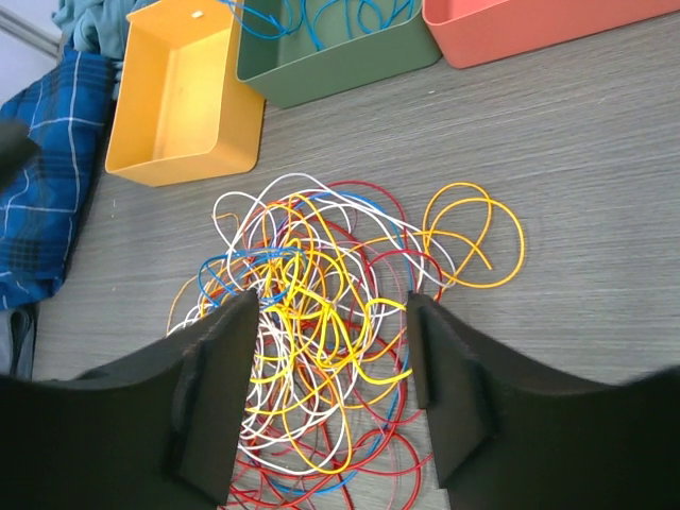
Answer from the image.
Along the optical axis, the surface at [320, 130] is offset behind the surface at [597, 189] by 0.127 m.
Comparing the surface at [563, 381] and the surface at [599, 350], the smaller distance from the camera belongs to the surface at [563, 381].
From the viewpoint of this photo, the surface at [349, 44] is 0.321 m away.
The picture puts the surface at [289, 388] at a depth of 0.342 m.
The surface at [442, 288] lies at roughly 0.304 m from the camera.
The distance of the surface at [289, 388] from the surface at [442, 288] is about 0.150 m.
